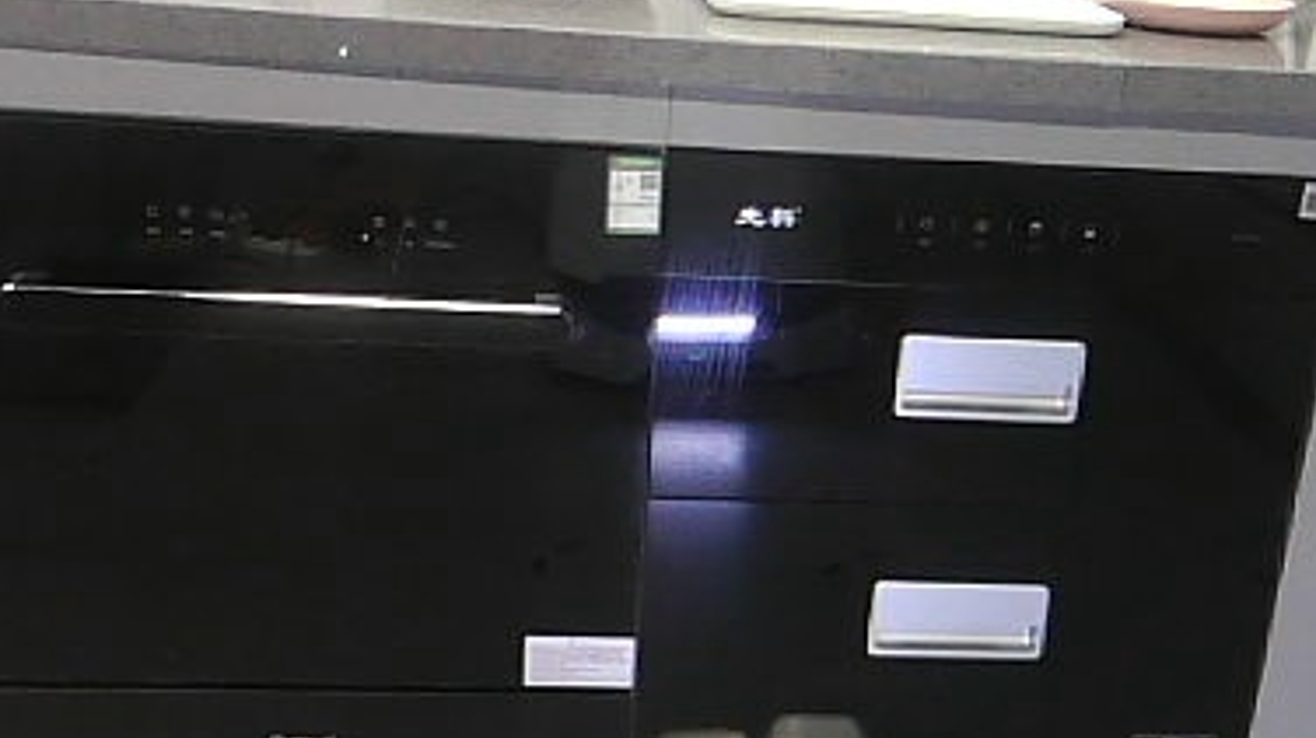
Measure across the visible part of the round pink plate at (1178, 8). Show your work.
True span ≈ 17.3 cm
Endpoints: (1095, 0), (1287, 19)
Apparent span = sqrt((1287 - 1095)^2 + (19 - 0)^2) = 193 px
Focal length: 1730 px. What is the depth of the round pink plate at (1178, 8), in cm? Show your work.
Depth = focal length * true span / apparent span = 1730 * 17.3 / 193 = 155.1 cm
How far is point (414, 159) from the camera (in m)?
1.374
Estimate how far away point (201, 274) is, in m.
1.388
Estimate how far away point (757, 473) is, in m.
1.510
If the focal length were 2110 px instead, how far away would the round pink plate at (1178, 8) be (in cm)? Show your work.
Depth = focal length * true span / apparent span = 2110 * 17.3 / 193 = 189.1 cm
